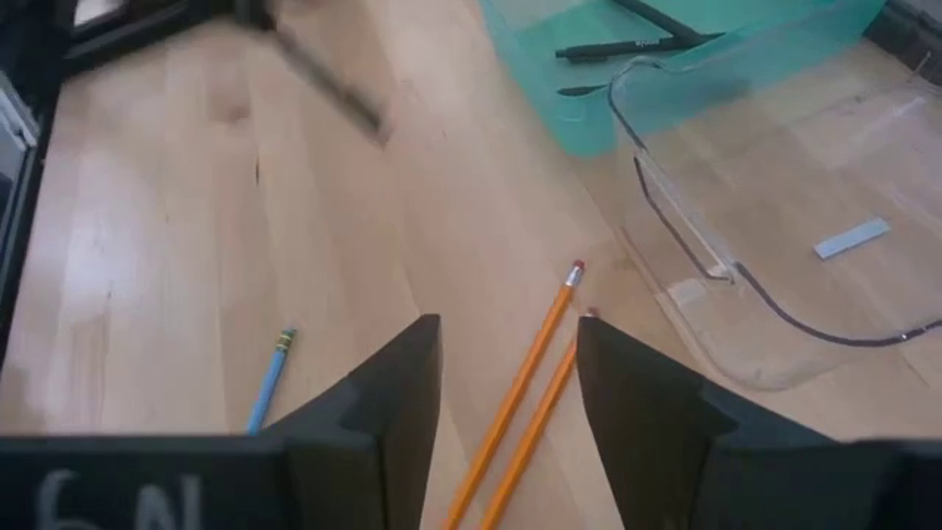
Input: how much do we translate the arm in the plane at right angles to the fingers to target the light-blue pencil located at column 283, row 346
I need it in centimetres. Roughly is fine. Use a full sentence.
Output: Lining up the fingers on the light-blue pencil located at column 283, row 346 means moving them 14 centimetres left and 11 centimetres down.
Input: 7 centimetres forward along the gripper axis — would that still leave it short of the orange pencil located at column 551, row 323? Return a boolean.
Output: true
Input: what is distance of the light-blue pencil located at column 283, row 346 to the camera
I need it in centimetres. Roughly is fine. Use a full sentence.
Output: The image puts the light-blue pencil located at column 283, row 346 at a depth of 32 centimetres.
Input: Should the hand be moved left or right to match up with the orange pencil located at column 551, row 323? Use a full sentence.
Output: For alignment with the orange pencil located at column 551, row 323, the direction of travel is right.
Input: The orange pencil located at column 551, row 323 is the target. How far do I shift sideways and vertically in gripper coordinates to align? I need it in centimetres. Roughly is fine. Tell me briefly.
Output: It's 4 centimetres right and 8 centimetres down.
